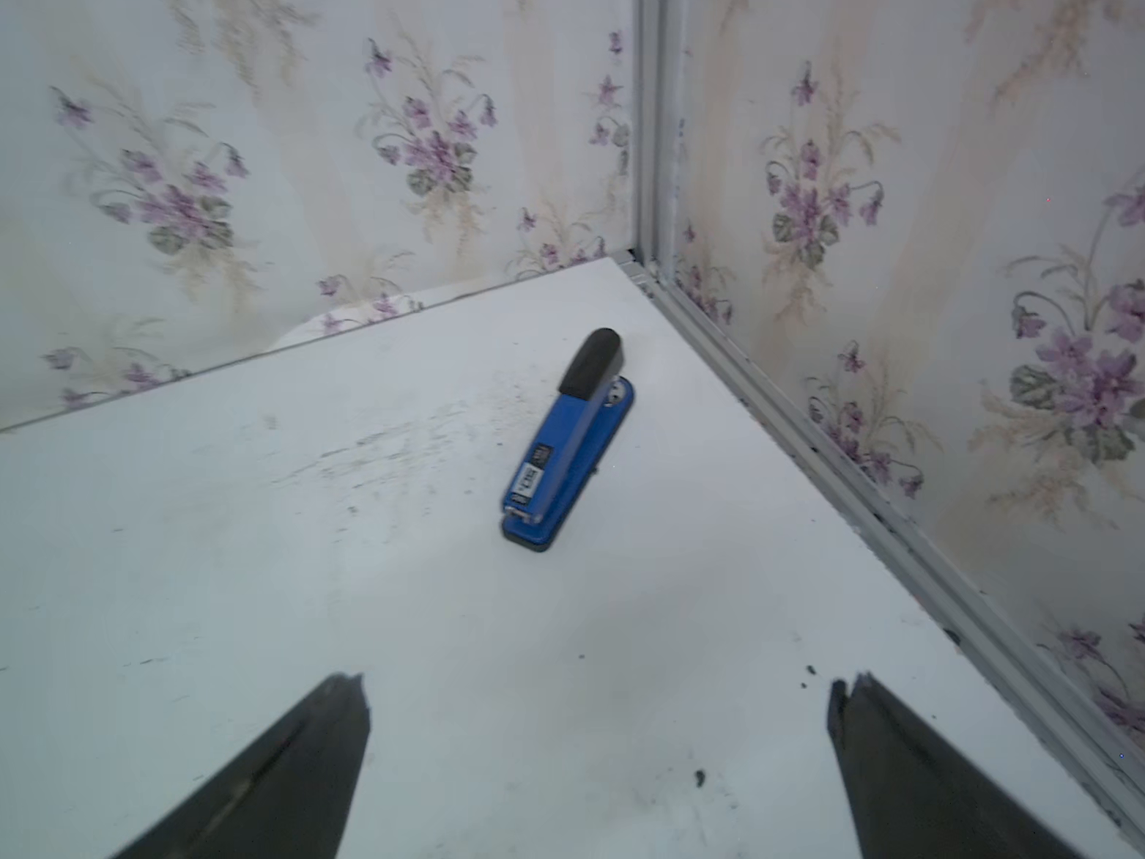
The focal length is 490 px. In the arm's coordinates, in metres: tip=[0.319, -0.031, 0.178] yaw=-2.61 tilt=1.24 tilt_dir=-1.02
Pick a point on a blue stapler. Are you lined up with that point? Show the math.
Blue stapler: at (566, 449)
Where the gripper would land if it went straight down: (612, 841)
Offset right in the image ≈ -0.024 m
Offset up in the image ≈ 0.186 m
Image right, in the arm's axes = (cos(yaw), sin(yaw)) = (cos(-2.61), sin(-2.61)) = (-0.862, -0.507)
Image up, in the arm's axes = (-sin(yaw), cos(yaw)) = (0.507, -0.862)
Move = offset right * image right + offset up * image up = -0.024 * (-0.862, -0.507) + 0.186 * (0.507, -0.862) = (0.115, -0.148) m
Goal = tip + move = (0.319, -0.031) + (0.115, -0.148) = (0.434, -0.179) m
Distance to move = sqrt(0.115^2 + (-0.148)^2) = 0.187 m
Lined up (within 0.02 m)? 0.187 >= 0.02, so no
